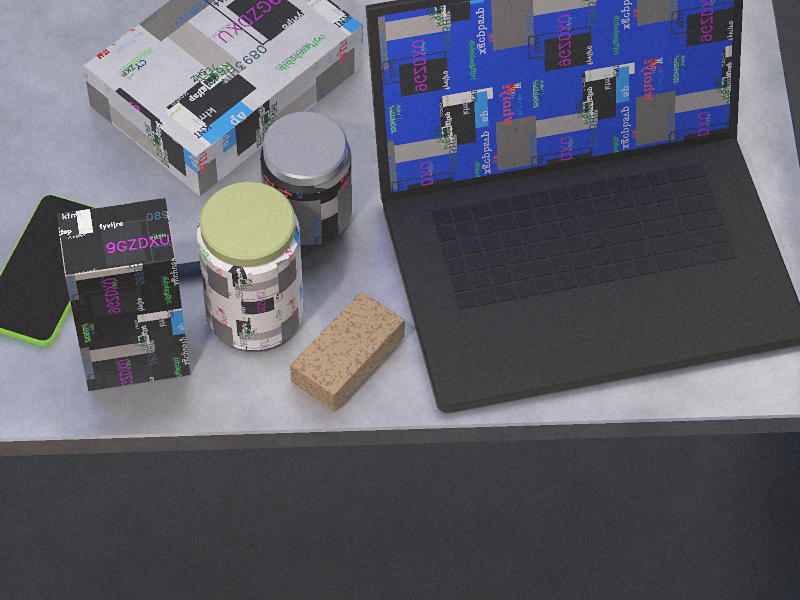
The object referred to as the box @ <347, 351> is roughly 0.1 meters long.
The jar @ <251, 265> appears at a camera distance of 2.0 meters.
